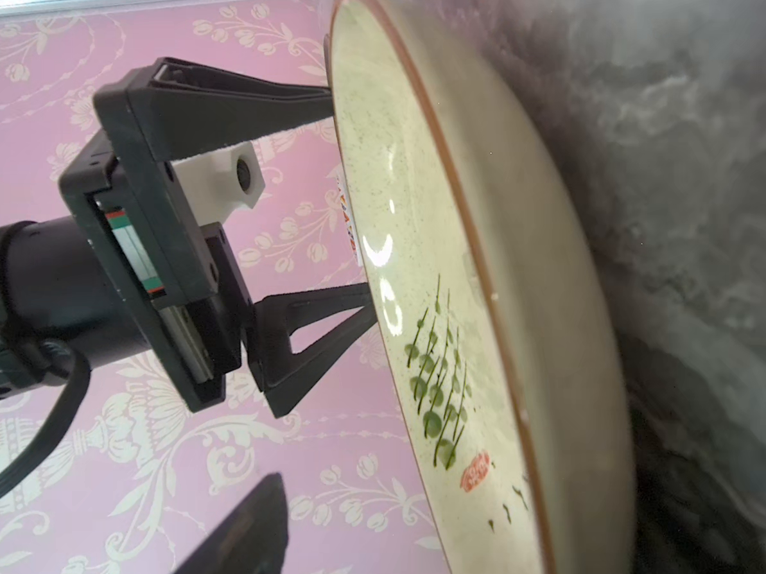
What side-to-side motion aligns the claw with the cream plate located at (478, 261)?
0.6 cm to the right

